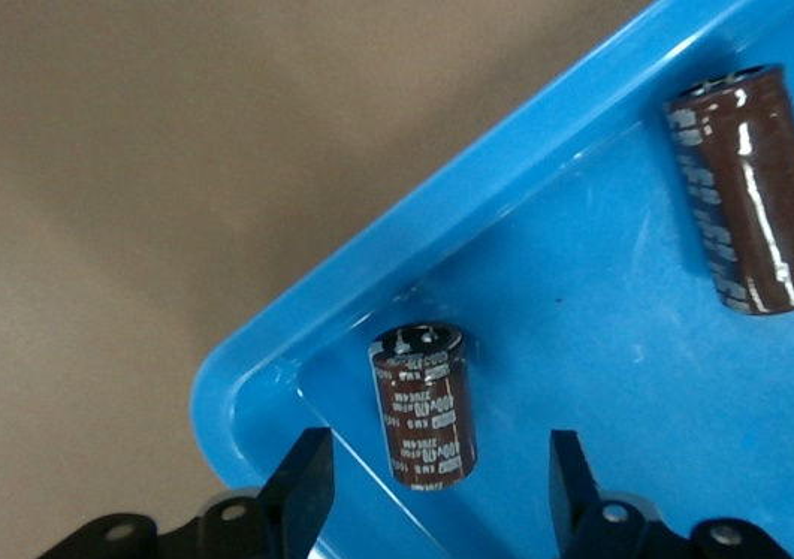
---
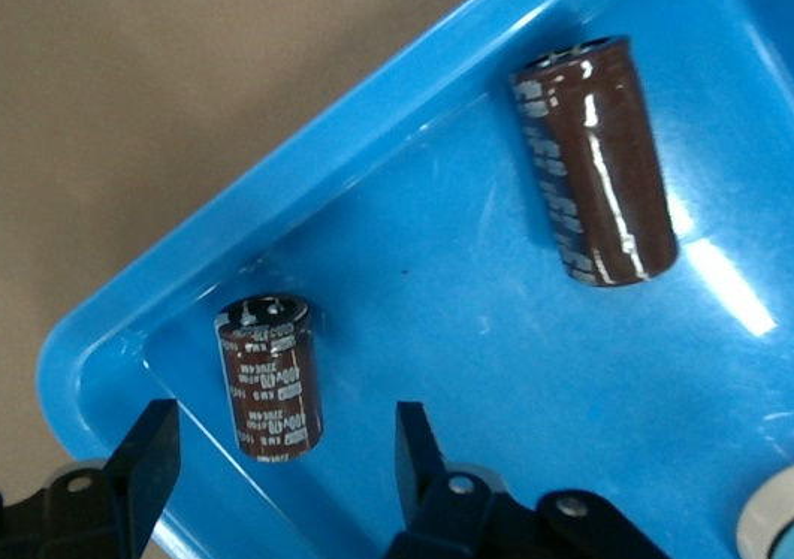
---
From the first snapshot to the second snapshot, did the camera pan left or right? Right
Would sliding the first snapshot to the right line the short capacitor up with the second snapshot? No
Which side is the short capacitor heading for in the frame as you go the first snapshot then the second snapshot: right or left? Left
